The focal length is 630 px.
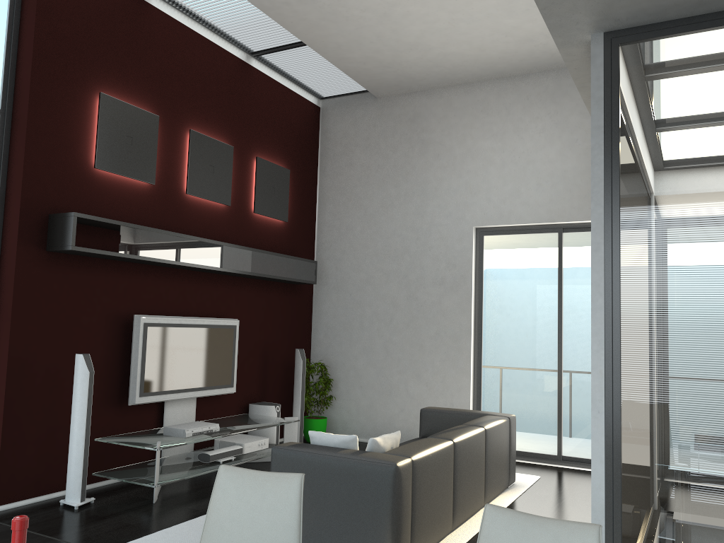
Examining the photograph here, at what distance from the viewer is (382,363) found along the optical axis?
796cm

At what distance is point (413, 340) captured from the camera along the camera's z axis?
307 inches

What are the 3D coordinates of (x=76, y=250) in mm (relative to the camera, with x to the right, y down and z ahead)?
(-2256, -165, 4957)

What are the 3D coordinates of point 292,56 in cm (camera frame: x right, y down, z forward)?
(-82, -254, 742)

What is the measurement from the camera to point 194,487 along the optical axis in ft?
18.1

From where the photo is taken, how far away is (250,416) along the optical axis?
691cm

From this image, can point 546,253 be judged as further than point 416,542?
Yes

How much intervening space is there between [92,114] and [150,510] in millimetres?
3342

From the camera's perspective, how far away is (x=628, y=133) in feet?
8.30

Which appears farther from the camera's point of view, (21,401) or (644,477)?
(21,401)

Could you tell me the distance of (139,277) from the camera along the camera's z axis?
19.4 ft

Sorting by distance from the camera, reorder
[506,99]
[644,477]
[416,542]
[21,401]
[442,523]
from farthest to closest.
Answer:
[506,99]
[21,401]
[442,523]
[416,542]
[644,477]

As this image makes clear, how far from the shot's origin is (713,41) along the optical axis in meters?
2.41

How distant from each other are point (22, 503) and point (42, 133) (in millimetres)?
2898

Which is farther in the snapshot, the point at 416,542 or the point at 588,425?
the point at 588,425

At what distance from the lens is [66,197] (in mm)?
5224

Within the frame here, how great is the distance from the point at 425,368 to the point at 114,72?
15.4 feet

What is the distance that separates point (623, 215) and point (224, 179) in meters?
5.14

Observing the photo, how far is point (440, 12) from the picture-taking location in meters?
6.05

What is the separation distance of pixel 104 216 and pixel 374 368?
3.87m

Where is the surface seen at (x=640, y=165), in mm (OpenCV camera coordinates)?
(1111, -424, 2497)

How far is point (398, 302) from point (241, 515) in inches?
235

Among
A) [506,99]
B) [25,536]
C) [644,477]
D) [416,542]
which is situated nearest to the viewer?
[25,536]
